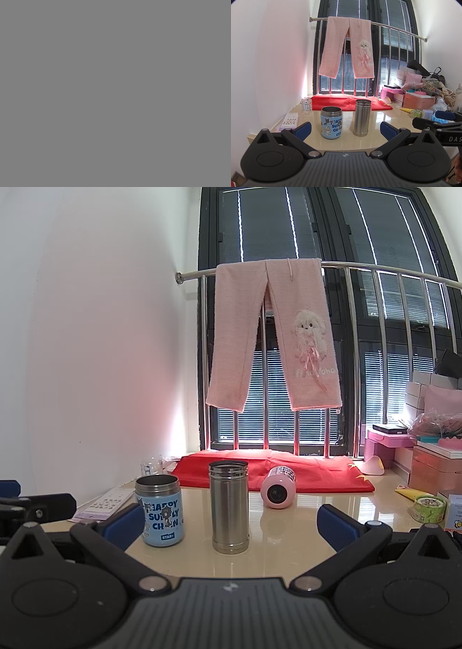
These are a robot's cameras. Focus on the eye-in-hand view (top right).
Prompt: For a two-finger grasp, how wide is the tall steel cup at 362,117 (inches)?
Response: 2.3 in

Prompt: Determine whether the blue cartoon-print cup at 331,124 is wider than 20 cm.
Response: No

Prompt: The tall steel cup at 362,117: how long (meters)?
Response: 0.155 m

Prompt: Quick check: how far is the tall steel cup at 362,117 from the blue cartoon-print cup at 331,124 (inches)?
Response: 4.8 in

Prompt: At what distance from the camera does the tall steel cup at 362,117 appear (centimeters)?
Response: 40.6 cm

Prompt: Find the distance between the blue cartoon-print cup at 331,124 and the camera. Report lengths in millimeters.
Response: 366 mm

